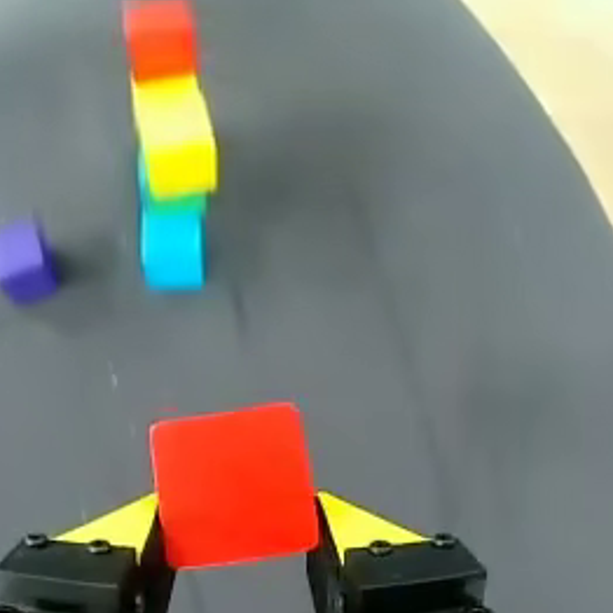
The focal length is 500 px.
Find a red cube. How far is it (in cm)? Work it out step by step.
Position in the image: (235, 483)
Edges: (157, 498), (310, 475)
Apparent size = sqrt((310 - 157)**2 + (498 - 475)**2) = 155 px
Actual size ~ 3.2 cm
Depth = focal length * actual size / apparent size = 500 * 3.2 / 155 = 10.3 cm
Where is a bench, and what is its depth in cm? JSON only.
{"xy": [478, 242], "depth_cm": 29.1}
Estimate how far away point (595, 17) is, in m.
1.925
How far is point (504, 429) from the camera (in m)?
0.242
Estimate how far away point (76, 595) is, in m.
0.070
